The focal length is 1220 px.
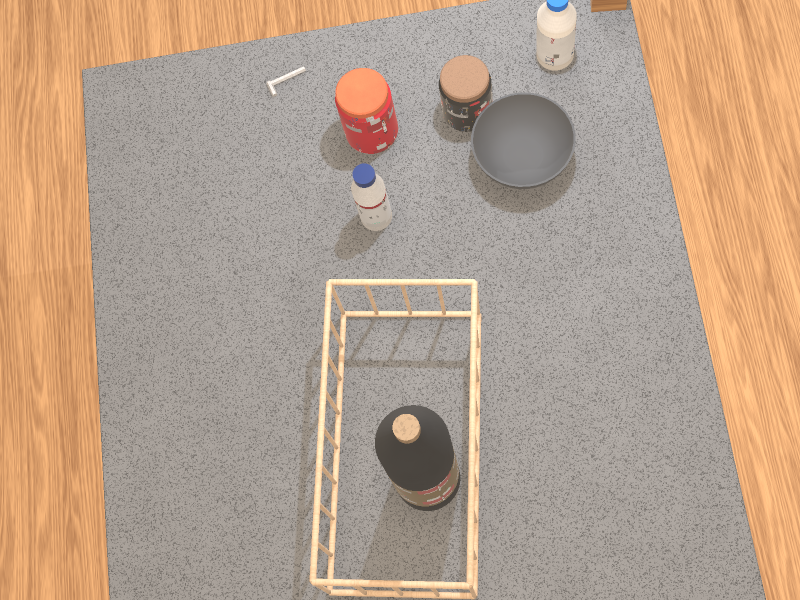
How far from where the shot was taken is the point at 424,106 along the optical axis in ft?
5.96

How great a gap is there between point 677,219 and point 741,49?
4.089 feet

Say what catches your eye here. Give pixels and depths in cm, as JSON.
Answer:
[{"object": "bottle", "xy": [556, 34], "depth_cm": 171.8}]

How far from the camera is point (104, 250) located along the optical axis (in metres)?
1.79

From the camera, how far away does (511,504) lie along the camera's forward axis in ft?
5.30

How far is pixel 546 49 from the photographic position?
69.45 inches

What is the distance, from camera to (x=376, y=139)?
1752 millimetres

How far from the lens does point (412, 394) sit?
167.7 centimetres

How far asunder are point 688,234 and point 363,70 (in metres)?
1.21

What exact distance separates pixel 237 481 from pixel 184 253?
34.8 centimetres

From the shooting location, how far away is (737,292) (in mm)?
2625

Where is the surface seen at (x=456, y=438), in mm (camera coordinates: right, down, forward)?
(76, 187, 1651)

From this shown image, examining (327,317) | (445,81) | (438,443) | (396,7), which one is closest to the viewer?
(438,443)

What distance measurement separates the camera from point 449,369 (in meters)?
1.68

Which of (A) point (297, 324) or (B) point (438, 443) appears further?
(A) point (297, 324)

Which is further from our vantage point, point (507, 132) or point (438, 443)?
point (507, 132)

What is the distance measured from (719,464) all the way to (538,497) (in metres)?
0.24

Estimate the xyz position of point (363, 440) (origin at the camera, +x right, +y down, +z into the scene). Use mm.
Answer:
(-50, 191, 1663)
